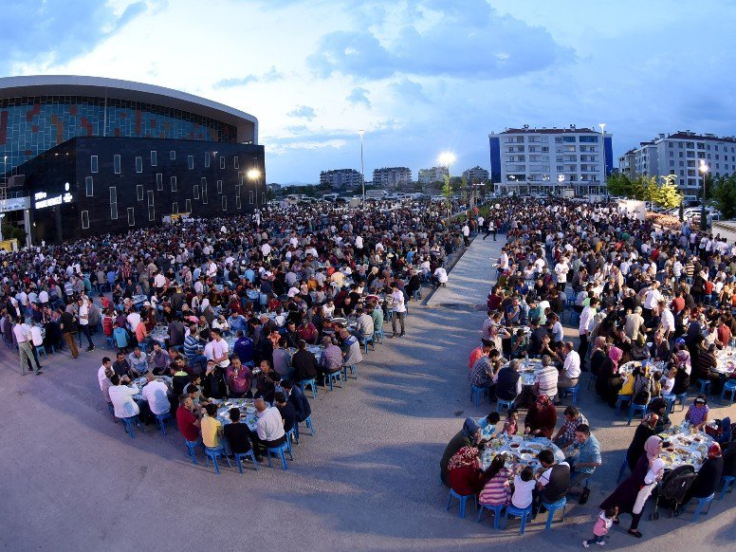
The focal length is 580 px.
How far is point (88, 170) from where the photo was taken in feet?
125

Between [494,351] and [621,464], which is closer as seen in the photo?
[621,464]

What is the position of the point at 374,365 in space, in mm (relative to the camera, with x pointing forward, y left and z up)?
(11809, -130, -1810)

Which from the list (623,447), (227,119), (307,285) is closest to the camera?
(623,447)

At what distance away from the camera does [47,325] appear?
14.1 meters

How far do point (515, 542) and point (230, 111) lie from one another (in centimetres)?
5813

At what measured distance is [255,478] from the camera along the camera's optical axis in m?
8.02

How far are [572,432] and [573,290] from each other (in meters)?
9.62

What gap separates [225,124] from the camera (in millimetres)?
62229

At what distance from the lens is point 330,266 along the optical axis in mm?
17701

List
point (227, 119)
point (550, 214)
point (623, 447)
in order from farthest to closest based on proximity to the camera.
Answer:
point (227, 119)
point (550, 214)
point (623, 447)

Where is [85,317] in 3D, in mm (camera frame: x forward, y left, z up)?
(14281, 6742, -988)

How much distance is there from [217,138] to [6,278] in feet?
140

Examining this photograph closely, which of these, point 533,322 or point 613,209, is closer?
point 533,322

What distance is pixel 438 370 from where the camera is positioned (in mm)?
11406

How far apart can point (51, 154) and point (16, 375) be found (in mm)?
31214

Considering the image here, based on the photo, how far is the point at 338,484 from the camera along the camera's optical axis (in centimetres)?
771

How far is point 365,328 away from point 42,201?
34.9m

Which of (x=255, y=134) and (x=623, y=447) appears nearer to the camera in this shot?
(x=623, y=447)

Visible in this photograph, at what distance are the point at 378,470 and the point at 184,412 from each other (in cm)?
285

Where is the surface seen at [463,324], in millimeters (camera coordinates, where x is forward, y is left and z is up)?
(14353, -2359, -1206)

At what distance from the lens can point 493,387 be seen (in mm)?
9726

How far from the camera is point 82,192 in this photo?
37.7 meters
